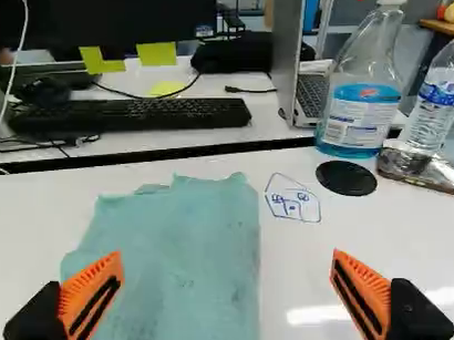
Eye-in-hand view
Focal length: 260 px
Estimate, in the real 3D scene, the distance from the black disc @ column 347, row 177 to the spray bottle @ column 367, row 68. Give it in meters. 0.157 m
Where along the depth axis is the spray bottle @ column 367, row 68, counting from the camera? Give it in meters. 0.370 m
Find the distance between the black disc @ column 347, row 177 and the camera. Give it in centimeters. 40.9 cm
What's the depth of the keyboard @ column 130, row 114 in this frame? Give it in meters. 0.505 m
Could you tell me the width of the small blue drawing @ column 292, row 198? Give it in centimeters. 7.6 cm
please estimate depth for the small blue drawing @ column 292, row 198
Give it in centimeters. 37.8 cm
